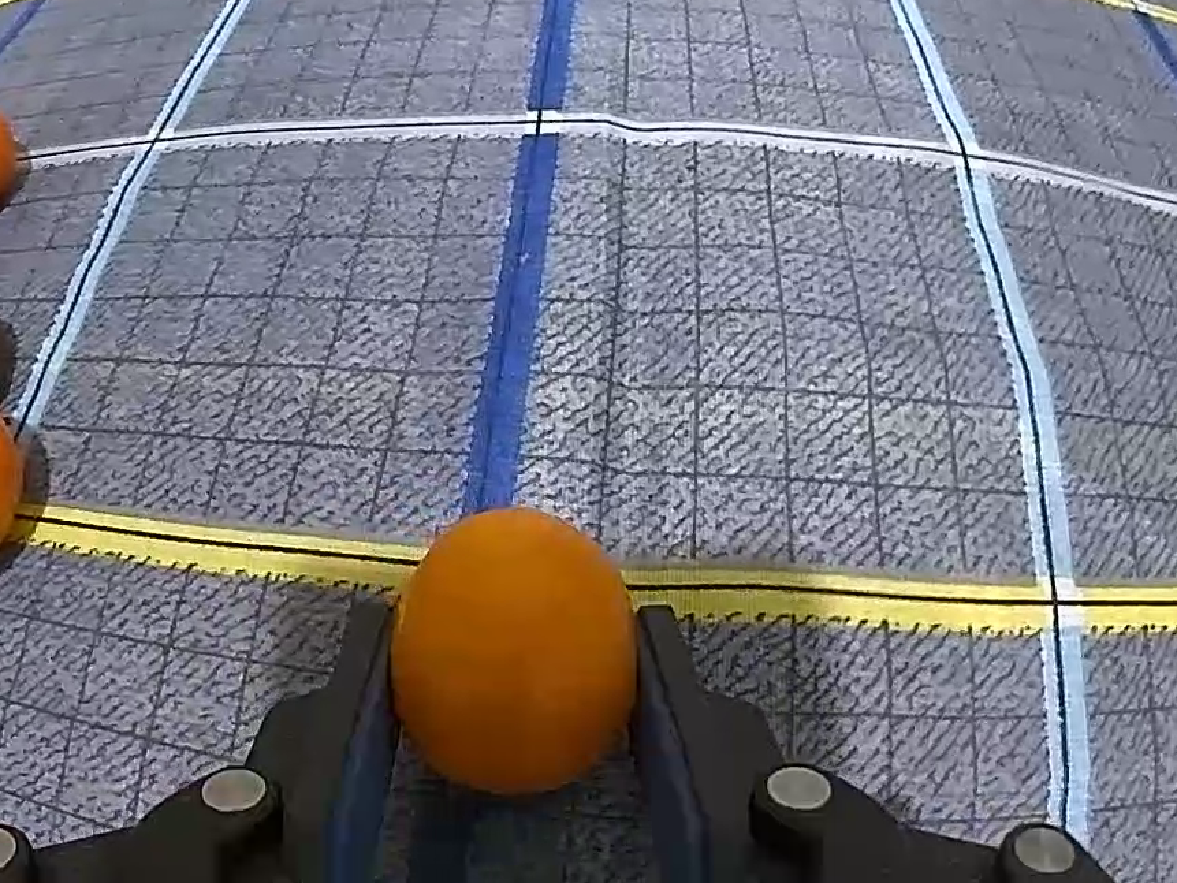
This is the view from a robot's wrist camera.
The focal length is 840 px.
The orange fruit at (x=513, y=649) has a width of 1.2 inches.
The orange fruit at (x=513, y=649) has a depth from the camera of 3.8 inches.
